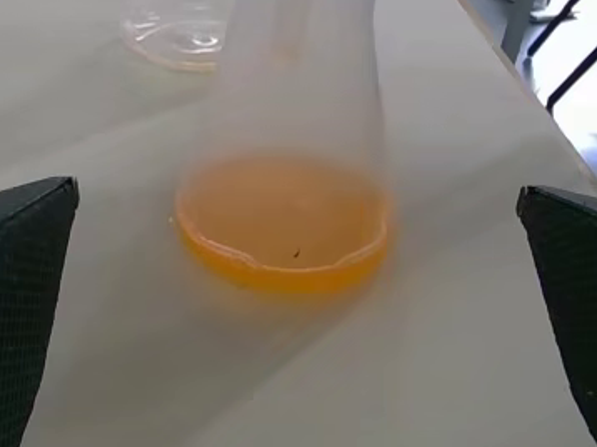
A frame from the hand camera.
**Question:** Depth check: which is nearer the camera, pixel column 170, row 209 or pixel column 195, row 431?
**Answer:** pixel column 195, row 431

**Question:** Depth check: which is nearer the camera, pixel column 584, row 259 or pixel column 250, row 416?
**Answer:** pixel column 584, row 259

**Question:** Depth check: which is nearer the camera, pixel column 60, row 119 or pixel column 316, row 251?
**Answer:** pixel column 316, row 251

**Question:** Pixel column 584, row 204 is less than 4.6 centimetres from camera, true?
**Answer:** no

